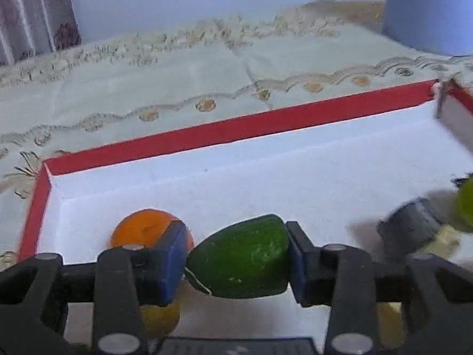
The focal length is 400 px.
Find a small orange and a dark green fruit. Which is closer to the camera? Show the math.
Small orange: pixel (142, 227), depth ≈ 18.8 cm
Dark green fruit: pixel (243, 261), depth ≈ 12.7 cm
Compare the depths: 12.7 < 18.8
Answer: dark green fruit
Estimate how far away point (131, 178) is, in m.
0.264
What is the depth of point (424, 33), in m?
0.429
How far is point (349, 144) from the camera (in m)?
0.284
